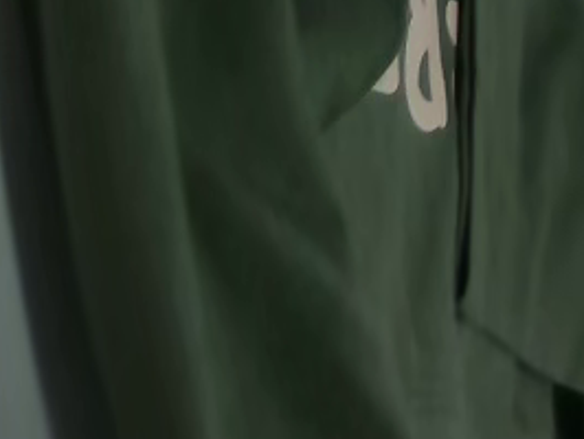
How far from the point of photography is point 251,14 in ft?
0.633

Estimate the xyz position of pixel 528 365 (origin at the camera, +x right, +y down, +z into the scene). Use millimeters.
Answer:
(68, 43, 413)

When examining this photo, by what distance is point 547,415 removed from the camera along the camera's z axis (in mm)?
438

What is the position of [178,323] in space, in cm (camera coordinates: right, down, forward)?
(-1.5, 1.4, 17.4)

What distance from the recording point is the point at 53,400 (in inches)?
6.64

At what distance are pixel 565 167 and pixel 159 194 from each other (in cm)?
28.5

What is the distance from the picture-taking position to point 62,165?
0.165m

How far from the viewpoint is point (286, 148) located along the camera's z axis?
0.652 ft

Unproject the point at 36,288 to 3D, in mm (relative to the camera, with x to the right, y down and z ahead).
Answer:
(-32, 9, 165)

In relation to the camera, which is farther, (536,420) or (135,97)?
(536,420)

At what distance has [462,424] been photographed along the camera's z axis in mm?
347

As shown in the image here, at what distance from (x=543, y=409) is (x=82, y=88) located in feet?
0.978

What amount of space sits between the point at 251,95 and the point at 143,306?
1.57 inches

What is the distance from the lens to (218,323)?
0.192m

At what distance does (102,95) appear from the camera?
0.163 meters

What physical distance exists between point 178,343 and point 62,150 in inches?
1.18

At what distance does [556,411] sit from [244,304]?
0.274 m

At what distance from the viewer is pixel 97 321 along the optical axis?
16.9 cm

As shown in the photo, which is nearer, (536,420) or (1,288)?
(1,288)
